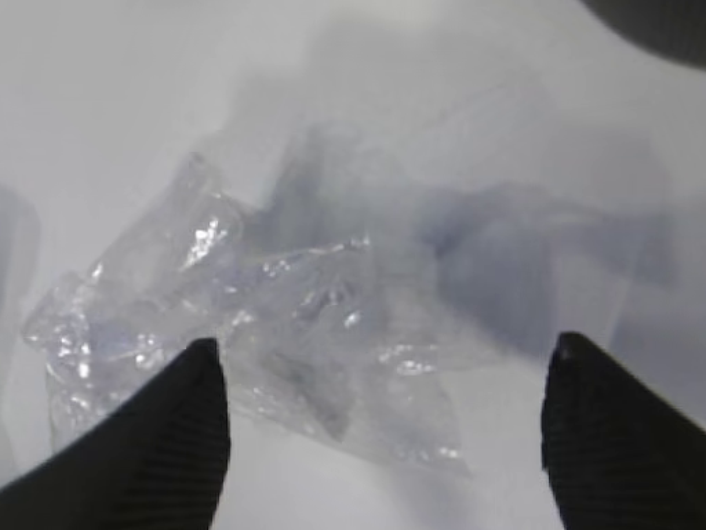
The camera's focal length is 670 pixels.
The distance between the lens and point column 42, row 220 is 0.19m.
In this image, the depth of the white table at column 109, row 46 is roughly 0.17m.
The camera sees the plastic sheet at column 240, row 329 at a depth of 0.16m.
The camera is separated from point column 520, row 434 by 0.14m.
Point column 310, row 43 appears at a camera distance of 0.15m.
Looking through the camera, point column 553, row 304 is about 0.14m away.
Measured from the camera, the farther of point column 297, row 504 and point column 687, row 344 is point column 297, row 504.
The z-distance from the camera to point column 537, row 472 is 0.14m.
